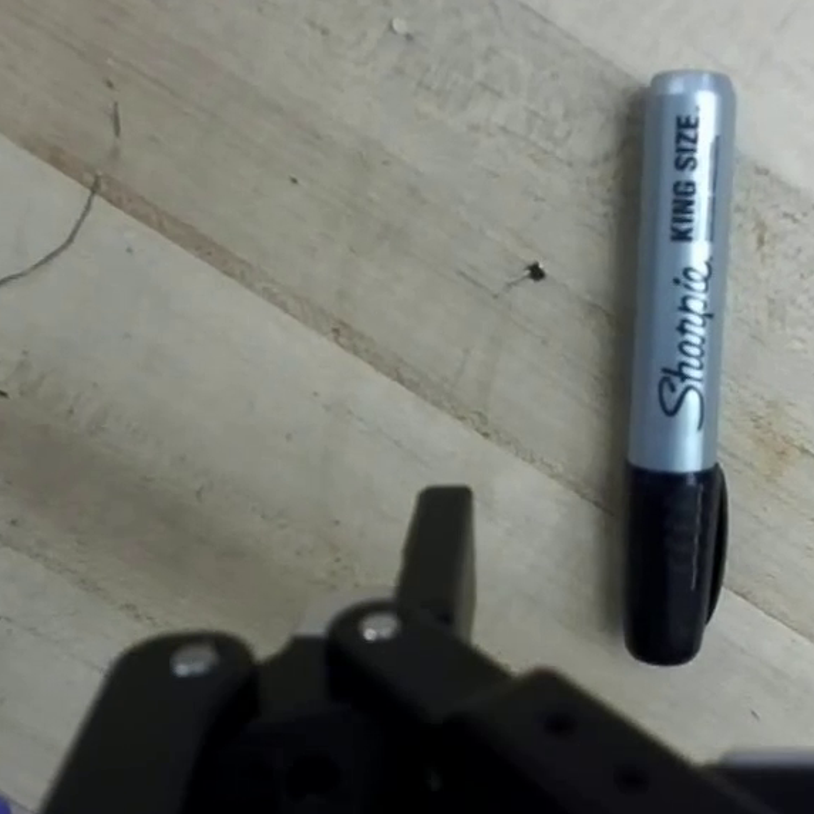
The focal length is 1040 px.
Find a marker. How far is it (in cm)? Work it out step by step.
Position in the image: (686, 221)
Edges: (673, 664), (686, 72)
Span in the image = √((686 − 673)² + (664 − 72)²) = 592 px
Real span ≈ 13.8 cm
Depth = focal length × real span ÷ span in the image = 1040 × 13.8 ÷ 592 = 24.2 cm
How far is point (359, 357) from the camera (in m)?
0.260
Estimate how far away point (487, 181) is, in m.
0.250
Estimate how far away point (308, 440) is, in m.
0.265
